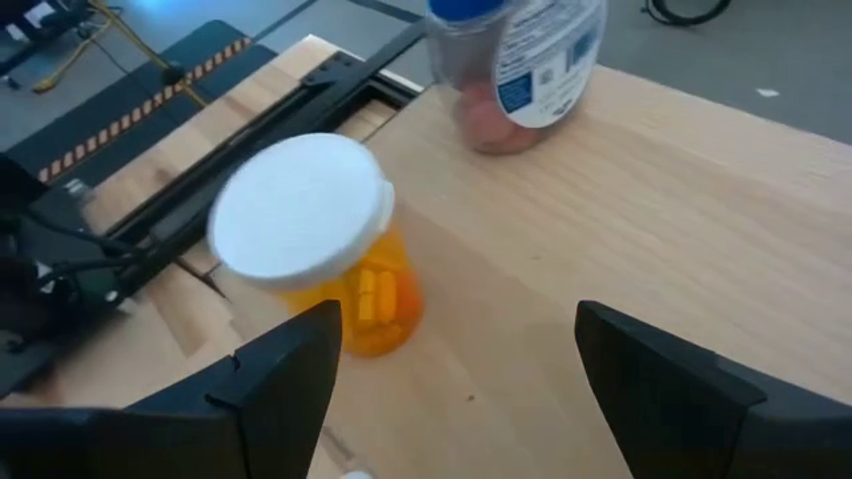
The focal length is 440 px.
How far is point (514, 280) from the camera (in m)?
0.16
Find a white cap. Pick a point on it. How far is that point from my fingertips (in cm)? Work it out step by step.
Where the fingertips would meet: at (464, 316), depth ~ 10.9 cm
White cap: at (302, 206), depth ~ 11.0 cm
Ahead = object depth - fingertip depth = 11.0 - 10.9 = 0.1 cm
Right of the fingertips ~ -4.1 cm
Down from the fingertips ~ -2.7 cm
Total distance = sqrt(ahead**2 + right**2 + down**2) = sqrt(0.1**2 + (-4.1)**2 + (-2.7)**2) = 4.9 cm
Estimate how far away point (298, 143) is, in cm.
12.2
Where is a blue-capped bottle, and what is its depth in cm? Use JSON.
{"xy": [513, 47], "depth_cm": 14.7}
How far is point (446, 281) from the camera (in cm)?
16.4
